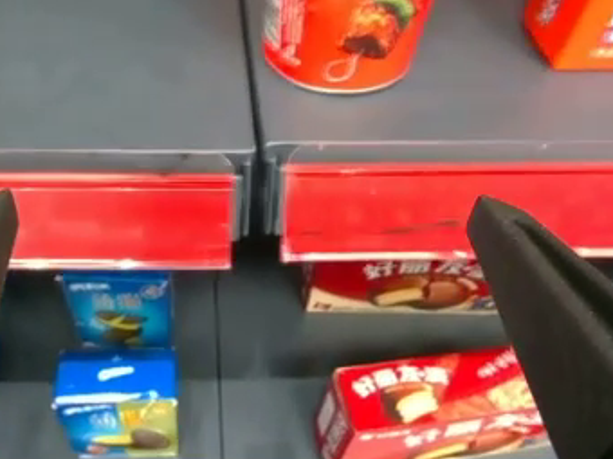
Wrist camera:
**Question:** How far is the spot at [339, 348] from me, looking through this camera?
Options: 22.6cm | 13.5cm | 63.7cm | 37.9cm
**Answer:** 63.7cm

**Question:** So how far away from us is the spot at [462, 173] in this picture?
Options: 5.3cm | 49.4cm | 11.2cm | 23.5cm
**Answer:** 23.5cm

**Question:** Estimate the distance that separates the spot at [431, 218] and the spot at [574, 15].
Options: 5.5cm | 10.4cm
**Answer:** 10.4cm

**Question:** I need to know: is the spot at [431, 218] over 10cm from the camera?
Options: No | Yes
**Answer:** Yes

